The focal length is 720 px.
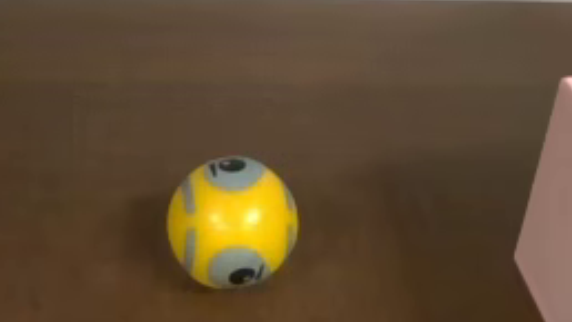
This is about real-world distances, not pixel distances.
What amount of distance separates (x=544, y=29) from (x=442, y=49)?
103 millimetres

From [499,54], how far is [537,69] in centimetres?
3.2

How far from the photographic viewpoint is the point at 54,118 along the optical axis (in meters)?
0.449

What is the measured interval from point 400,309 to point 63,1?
1.315 ft

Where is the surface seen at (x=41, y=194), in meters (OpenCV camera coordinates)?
(-0.131, 0.017, 0.389)

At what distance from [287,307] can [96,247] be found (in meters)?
0.100

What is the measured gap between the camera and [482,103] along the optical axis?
48.4 cm

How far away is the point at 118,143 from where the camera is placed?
430mm

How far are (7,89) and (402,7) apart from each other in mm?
324

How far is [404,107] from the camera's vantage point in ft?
1.558

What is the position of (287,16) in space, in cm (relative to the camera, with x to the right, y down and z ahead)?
(0.1, -11.8, 58.1)

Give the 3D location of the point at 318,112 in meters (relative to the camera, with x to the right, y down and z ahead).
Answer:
(0.021, -0.032, 0.466)

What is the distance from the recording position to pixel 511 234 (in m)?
0.378

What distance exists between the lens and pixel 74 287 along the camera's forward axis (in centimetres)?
33.7

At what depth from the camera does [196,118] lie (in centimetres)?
45.6

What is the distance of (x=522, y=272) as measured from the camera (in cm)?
35.2

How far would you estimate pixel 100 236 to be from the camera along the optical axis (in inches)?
14.39
